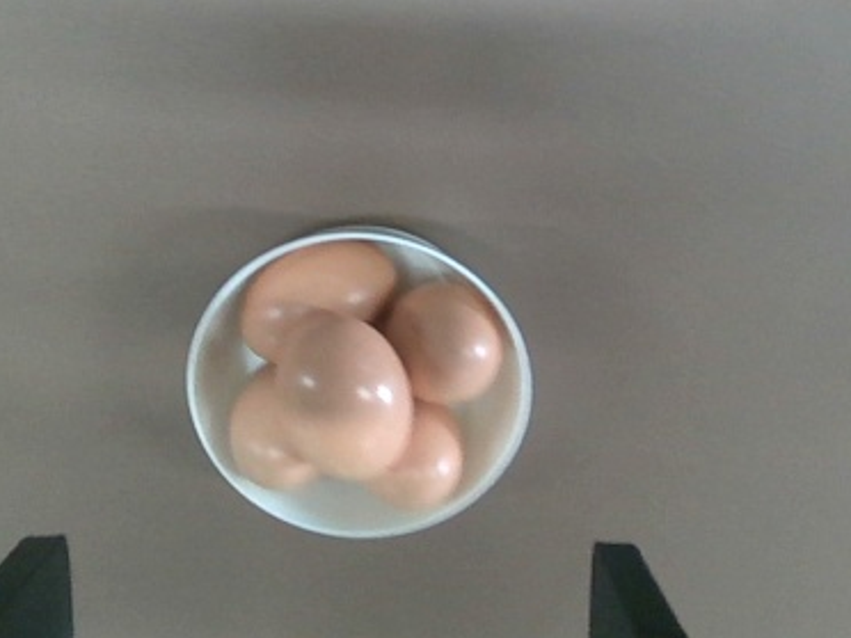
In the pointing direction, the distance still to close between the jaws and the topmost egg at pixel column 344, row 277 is 15.0 cm.
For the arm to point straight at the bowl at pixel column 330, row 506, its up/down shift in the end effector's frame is 6.0 cm down.
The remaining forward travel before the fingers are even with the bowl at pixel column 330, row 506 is 16.6 cm.
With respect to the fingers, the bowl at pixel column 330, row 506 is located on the left.
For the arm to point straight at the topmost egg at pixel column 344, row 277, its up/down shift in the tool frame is 3.0 cm up.
